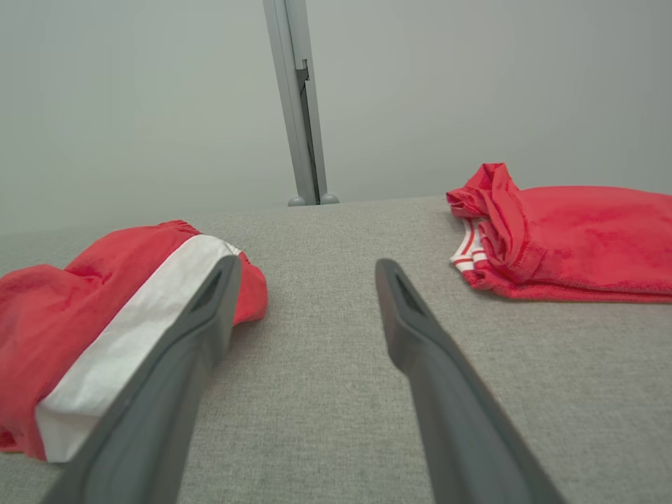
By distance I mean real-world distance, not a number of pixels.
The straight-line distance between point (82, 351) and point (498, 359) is 24 cm.
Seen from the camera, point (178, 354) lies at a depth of 7 cm.
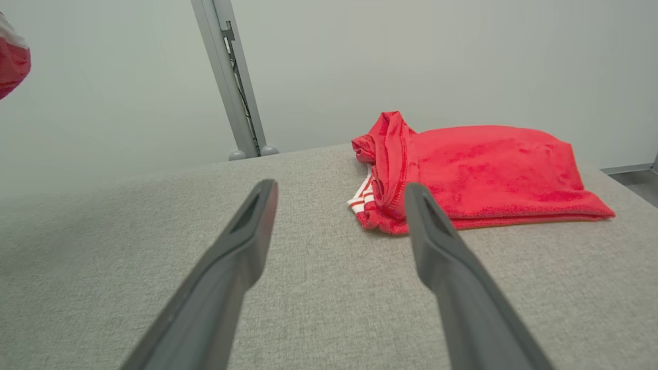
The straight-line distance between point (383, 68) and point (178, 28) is 39 cm.
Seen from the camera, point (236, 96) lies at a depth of 66 cm.
